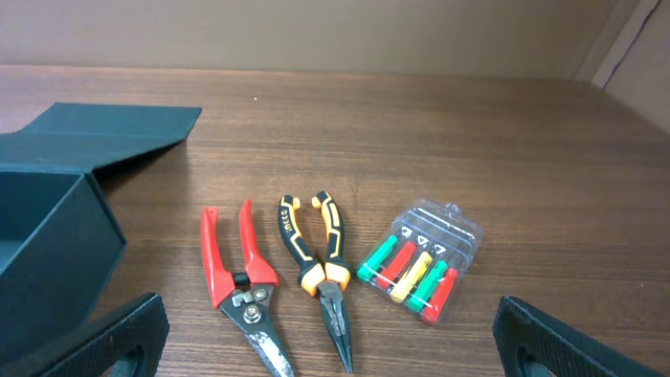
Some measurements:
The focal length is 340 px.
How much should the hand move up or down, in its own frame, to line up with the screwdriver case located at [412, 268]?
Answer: down: 10.4 centimetres
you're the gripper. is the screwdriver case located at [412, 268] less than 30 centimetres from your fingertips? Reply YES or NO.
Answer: YES
